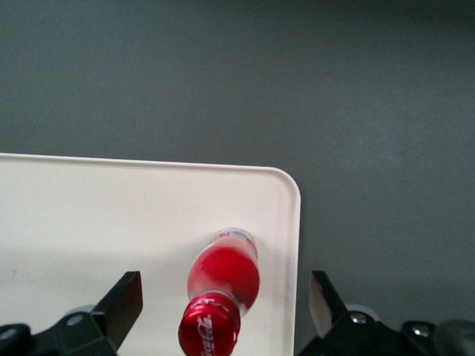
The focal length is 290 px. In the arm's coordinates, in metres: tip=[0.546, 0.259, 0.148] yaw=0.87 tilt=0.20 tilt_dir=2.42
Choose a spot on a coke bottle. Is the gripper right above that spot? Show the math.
Coke bottle: at (223, 293)
Where the gripper would land: (227, 259)
Gap right in the image ≈ 0.000 m
Gap up in the image ≈ -0.008 m
Image right, in the arm's axes = (cos(yaw), sin(yaw)) = (cos(0.87), sin(0.87)) = (0.645, 0.764)
Image up, in the arm's axes = (-sin(yaw), cos(yaw)) = (-0.764, 0.645)
Move = gap right × image right + gap up × image up = 0.000 × (0.645, 0.764) + (-0.008) × (-0.764, 0.645) = (0.006, -0.005) m
Goal = tip + move = (0.546, 0.259) + (0.006, -0.005) = (0.552, 0.254) m
Distance to move = √(0.006² + (-0.005)²) = 0.008 m
Lined up (within 0.02 m)? 0.008 < 0.02, so yes
